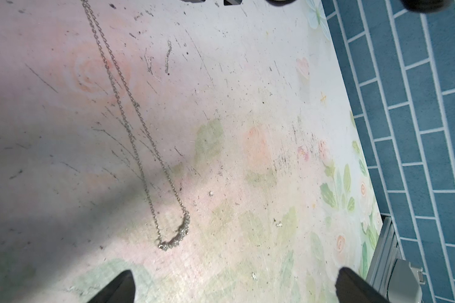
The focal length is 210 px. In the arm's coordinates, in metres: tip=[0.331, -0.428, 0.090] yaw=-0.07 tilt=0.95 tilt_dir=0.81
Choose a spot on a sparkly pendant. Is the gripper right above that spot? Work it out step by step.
Sparkly pendant: at (184, 229)
Going straight down, the gripper lands at: (167, 246)
Error right in the picture ≈ 0.012 m
Error up in the picture ≈ 0.010 m
Picture right, in the arm's axes = (cos(yaw), sin(yaw)) = (cos(-0.07), sin(-0.07)) = (0.998, -0.070)
Picture up, in the arm's axes = (-sin(yaw), cos(yaw)) = (0.070, 0.998)
Move = error right · picture right + error up · picture up = 0.012 · (0.998, -0.070) + 0.010 · (0.070, 0.998) = (0.013, 0.009) m
Target = tip + move = (0.331, -0.428) + (0.013, 0.009) = (0.344, -0.419) m
Distance to move = √(0.013² + 0.009²) = 0.016 m
Lined up (within 0.02 m)? 0.016 < 0.02, so yes
